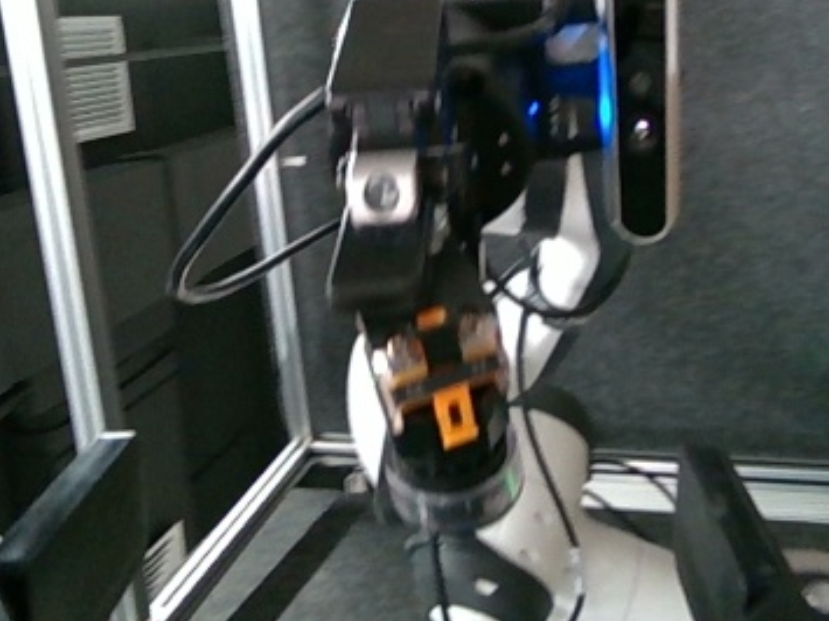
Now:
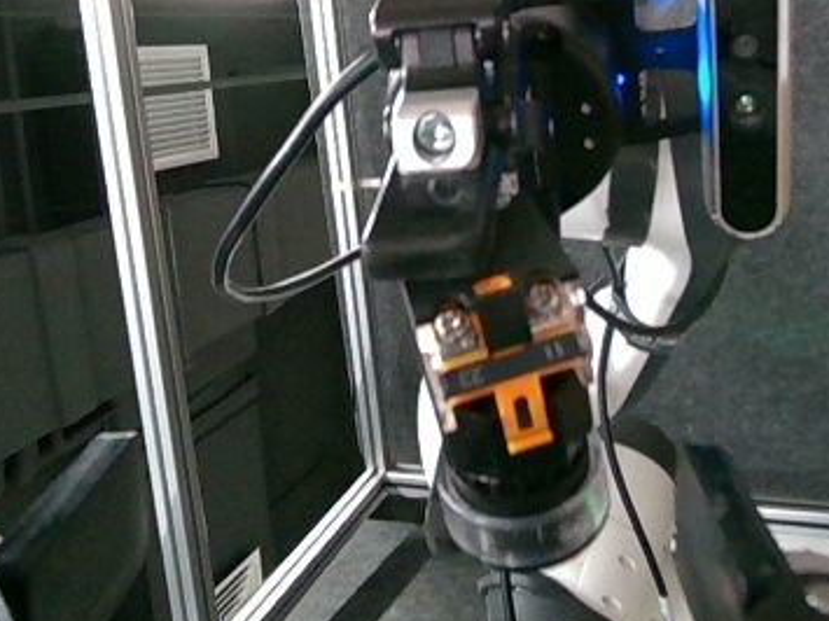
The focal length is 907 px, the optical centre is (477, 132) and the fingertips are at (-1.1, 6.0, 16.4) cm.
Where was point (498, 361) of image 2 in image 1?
[436, 376]
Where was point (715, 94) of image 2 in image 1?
[615, 123]
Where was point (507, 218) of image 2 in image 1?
[442, 260]
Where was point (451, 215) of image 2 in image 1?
[396, 258]
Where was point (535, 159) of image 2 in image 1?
[462, 196]
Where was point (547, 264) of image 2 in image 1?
[475, 300]
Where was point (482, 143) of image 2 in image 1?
[420, 197]
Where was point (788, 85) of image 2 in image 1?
[676, 109]
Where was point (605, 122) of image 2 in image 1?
[521, 146]
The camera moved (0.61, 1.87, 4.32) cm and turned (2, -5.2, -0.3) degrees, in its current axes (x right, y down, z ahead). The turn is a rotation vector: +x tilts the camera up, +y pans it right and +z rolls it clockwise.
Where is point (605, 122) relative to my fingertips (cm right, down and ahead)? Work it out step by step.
In image 1: (521, 146)
Lens distortion: small
Without the rotation = (521, 146) rotated by (-2, 5.2, 0.3) degrees = (604, 178)
Parallax in y = 178 − 122 = 56 px
Pixels from centre = 178 − 132 = 46 px
Depth = (focal length × move down − pixels from centre × move ahead) ÷ parallax = (907 × 1.87 − 46 × 4.32) ÷ 56 = (1696.09 − 198.72) ÷ 56 = 1497.37 ÷ 56 = 26.7 cm
Right of the camera = (x − centre x) × depth ÷ focal length = (605 − 477) × 26.7 ÷ 907 = 3.8 cm
Down from the camera = (y − centre y) × depth ÷ focal length = (122 − 132) × 26.7 ÷ 907 = -0.3 cm
From the fingertips = (right, down, depth) − fingertips = (3.8, -0.3, 26.7) − (-1.1, 6.0, 16.4) = (4.9, -6.3, 10.3) cm
Between the fingers? no
